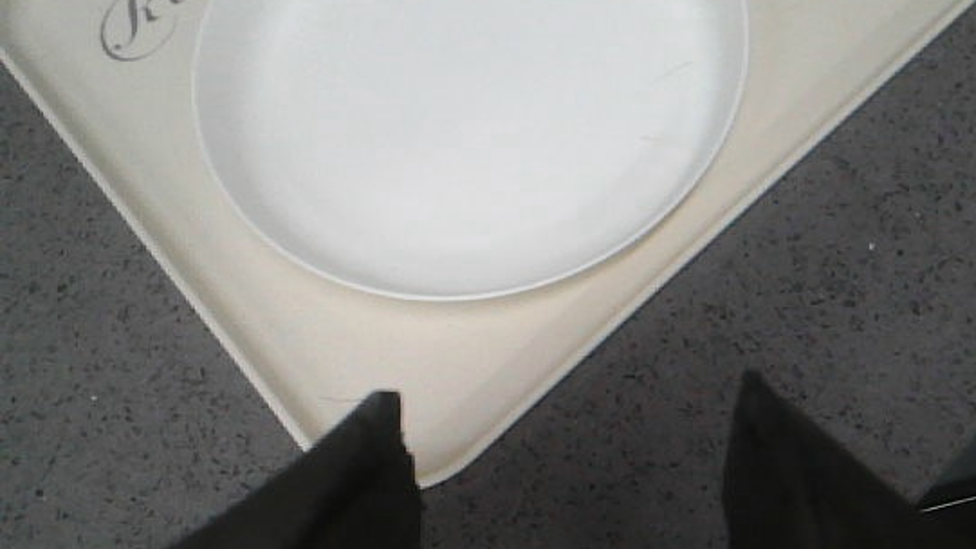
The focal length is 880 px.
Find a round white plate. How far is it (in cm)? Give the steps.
Position in the image: (471, 65)
Endpoints: (193, 79), (742, 79)
Apparent span = 742 − 193 = 549 px
True span ≈ 18.3 cm
Distance = focal length × true span / apparent span = 880 × 18.3 / 549 = 29.3 cm
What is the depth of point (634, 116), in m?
0.300
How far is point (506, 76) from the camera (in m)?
0.310
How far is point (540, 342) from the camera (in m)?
0.274
